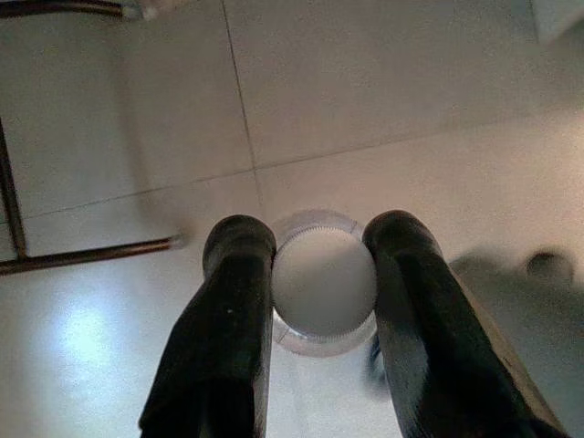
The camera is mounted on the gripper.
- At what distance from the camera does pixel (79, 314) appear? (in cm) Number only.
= 71.8
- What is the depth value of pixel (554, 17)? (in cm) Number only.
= 57.6
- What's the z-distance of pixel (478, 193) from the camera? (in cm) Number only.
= 61.4
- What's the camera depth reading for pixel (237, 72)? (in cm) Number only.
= 64.3
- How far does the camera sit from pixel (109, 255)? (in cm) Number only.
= 56.7
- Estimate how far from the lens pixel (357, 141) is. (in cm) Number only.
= 64.1
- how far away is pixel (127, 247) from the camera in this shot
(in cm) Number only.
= 58.9
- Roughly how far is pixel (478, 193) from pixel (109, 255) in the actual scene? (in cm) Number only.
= 59.7
